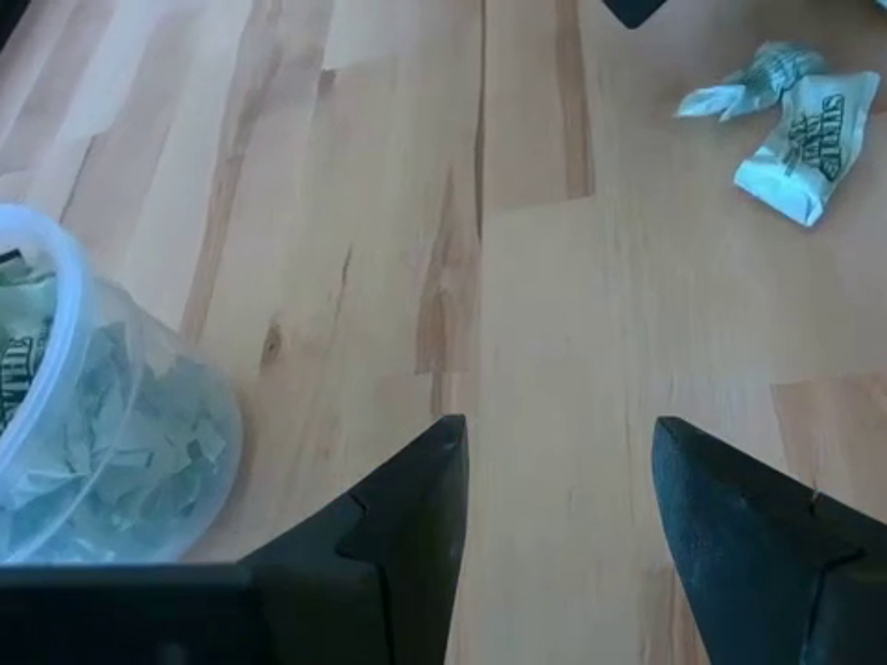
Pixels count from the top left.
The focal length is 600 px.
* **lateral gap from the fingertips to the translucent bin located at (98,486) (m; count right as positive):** -0.114
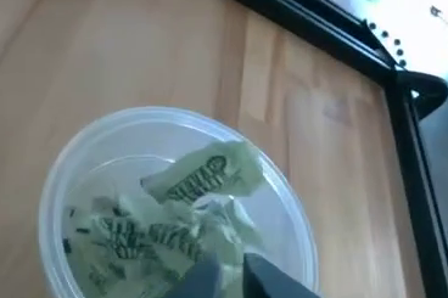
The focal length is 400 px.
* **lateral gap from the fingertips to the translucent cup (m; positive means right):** -0.040
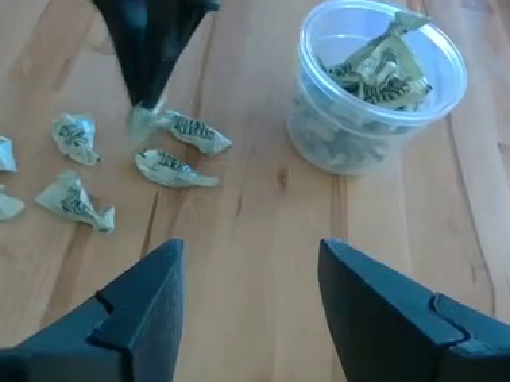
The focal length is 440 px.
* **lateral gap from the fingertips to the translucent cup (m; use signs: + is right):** 0.069
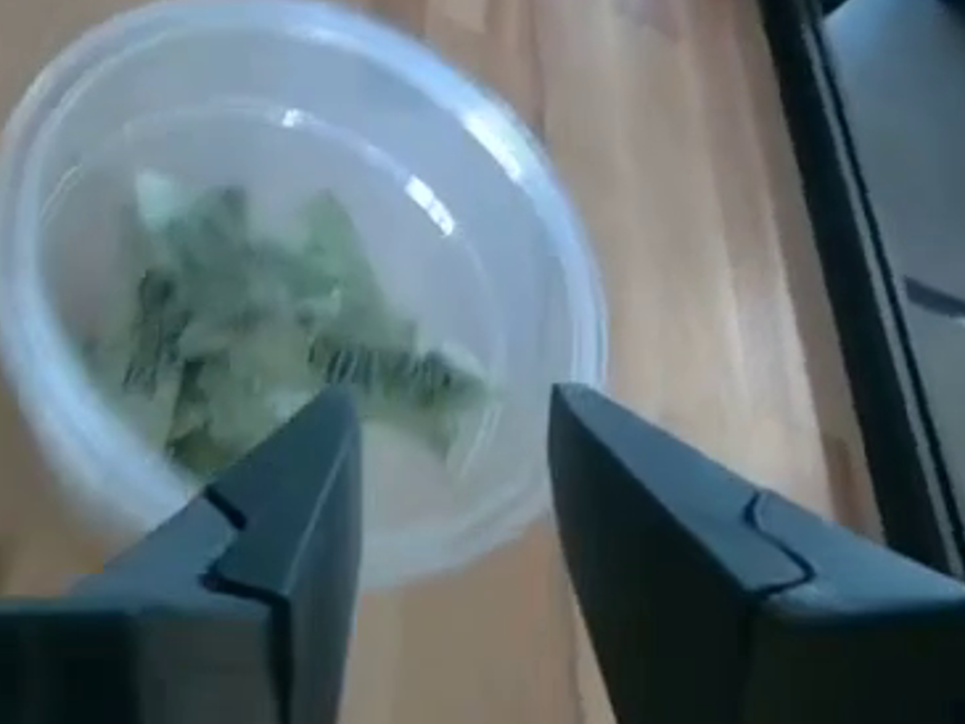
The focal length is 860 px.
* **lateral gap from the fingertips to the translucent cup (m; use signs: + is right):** -0.037
